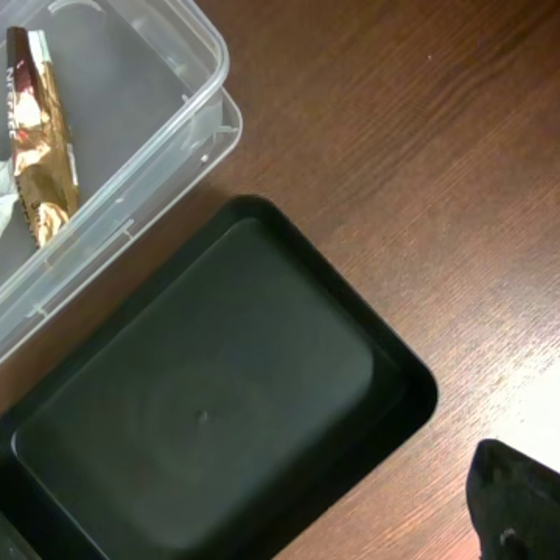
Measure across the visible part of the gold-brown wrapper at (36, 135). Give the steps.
Real size ≈ 3.8 cm
Edge pixels: (11, 140), (66, 130)
Size in the image = √((66 − 11)² + (140 − 130)²) = 56 px
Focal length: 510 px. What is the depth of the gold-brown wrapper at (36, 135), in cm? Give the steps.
Depth = focal length × real size ÷ size in the image = 510 × 3.8 ÷ 56 = 34.6 cm
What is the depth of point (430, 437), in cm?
34.9
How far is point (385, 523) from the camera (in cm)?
35.0
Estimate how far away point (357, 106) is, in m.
0.36
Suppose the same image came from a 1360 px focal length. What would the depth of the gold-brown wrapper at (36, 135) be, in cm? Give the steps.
Depth = focal length × real size ÷ size in the image = 1360 × 3.8 ÷ 56 = 92.3 cm
